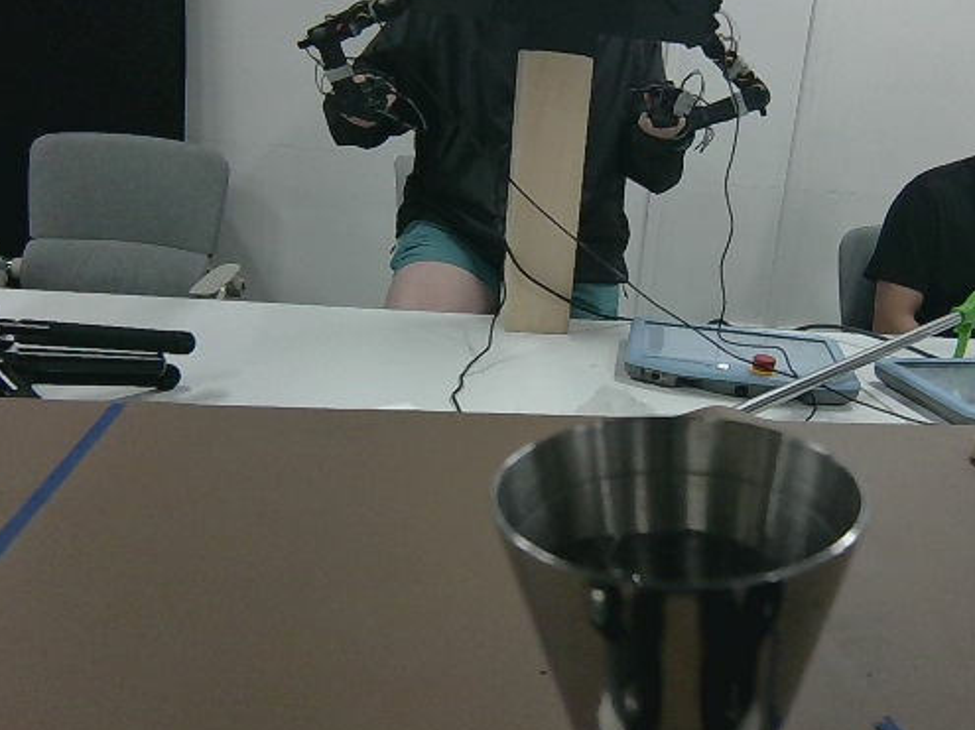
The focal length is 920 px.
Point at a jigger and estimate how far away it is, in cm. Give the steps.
Pixel: (670, 654)
Endpoints: (526, 601), (830, 601)
Apparent size = 830 - 526 = 304 px
Physical size ≈ 6.6 cm
Distance from the camera = focal length × physical size / apparent size = 920 × 6.6 / 304 = 20.0 cm
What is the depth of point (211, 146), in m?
2.351
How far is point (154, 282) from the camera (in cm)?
205.5
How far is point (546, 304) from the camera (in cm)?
131.7
